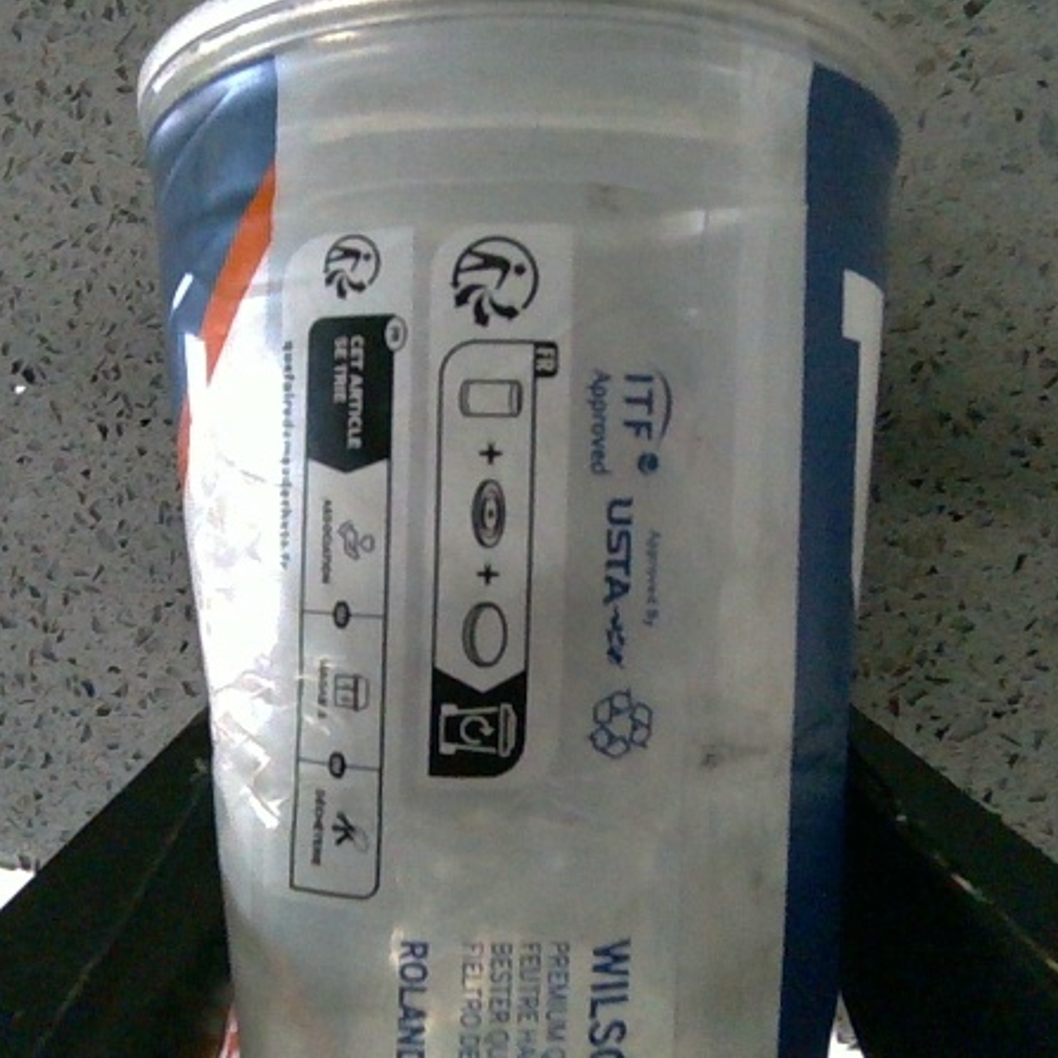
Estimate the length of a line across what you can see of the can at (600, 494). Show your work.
Actual size ≈ 5.4 cm
Opposite edges: (183, 494), (864, 494)
Apparent size = 864 − 183 = 681 px
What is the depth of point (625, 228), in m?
0.07
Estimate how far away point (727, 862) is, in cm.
6.9
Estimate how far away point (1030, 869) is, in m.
0.07
